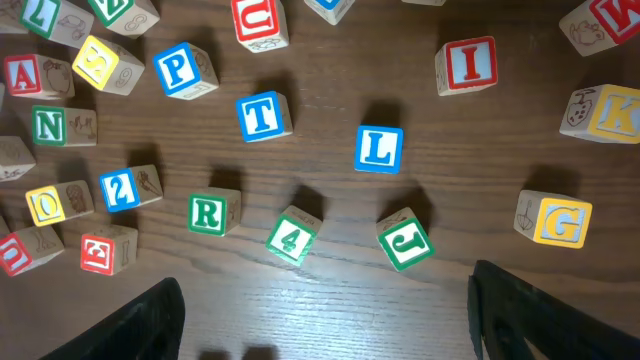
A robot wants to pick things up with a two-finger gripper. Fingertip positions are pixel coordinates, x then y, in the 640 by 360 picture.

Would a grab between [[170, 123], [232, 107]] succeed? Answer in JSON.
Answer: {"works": false, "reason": "misses"}

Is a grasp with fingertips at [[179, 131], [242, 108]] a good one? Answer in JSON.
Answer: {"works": false, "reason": "misses"}

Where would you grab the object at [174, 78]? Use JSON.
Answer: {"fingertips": [[150, 75], [231, 49]]}

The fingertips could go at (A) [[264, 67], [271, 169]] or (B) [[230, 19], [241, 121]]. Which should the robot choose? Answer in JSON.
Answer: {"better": "A", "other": "finger_hits_object"}

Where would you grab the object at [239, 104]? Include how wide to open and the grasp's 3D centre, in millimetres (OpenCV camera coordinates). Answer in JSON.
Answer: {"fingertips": [[237, 126], [303, 110]], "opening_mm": 53, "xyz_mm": [-36, -46, 248]}

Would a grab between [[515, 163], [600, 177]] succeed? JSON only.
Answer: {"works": false, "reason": "misses"}

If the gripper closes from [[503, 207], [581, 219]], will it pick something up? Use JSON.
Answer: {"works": true}

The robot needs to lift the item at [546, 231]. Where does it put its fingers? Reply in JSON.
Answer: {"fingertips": [[486, 204], [602, 216]]}

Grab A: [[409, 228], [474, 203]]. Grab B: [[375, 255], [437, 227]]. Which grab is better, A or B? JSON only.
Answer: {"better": "B", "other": "finger_hits_object"}

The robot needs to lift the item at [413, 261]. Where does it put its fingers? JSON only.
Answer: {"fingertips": [[371, 250], [433, 217]]}

